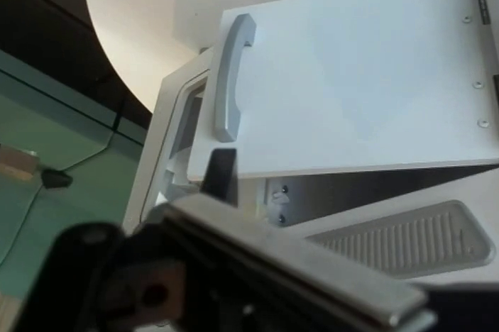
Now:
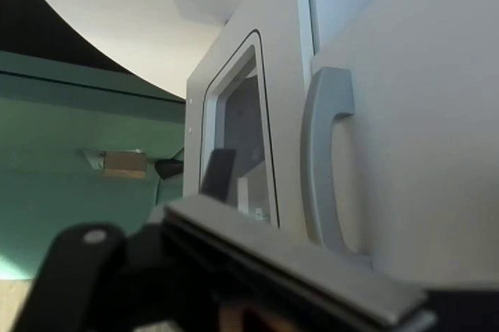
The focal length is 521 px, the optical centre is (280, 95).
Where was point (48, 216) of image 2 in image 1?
out of view
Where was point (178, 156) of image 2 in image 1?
[69, 169]
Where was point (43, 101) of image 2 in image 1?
out of view
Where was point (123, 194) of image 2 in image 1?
out of view
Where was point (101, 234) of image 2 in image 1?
on the gripper
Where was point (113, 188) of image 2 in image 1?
out of view
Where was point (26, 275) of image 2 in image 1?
out of view
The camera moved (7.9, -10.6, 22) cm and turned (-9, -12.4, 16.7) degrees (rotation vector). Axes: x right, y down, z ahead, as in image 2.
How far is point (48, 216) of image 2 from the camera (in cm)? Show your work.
Match in image 1: out of view, so can't triangulate
Depth by eye ≈ 182.8 cm
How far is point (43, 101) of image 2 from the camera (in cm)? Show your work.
Match in image 1: out of view, so can't triangulate
Depth by eye ≈ 147.9 cm
